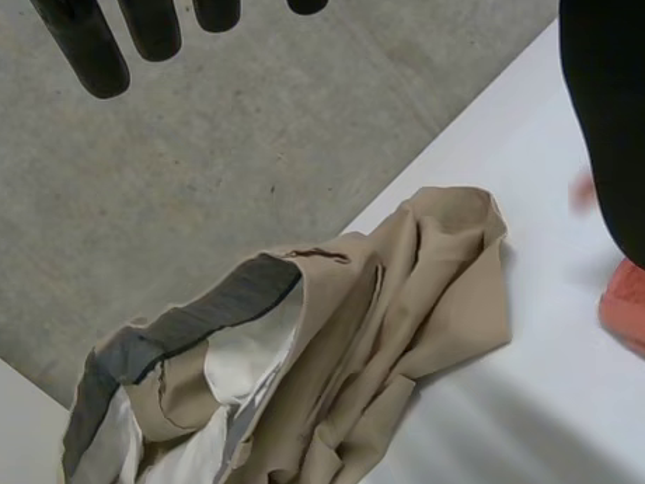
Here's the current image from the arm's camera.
### Need the farther of the beige trousers at pixel 405,316 and the point at 115,274 from the camera.
the point at 115,274

### Of the two, the point at 492,209 and the point at 83,145, which is closest to the camera?
the point at 492,209

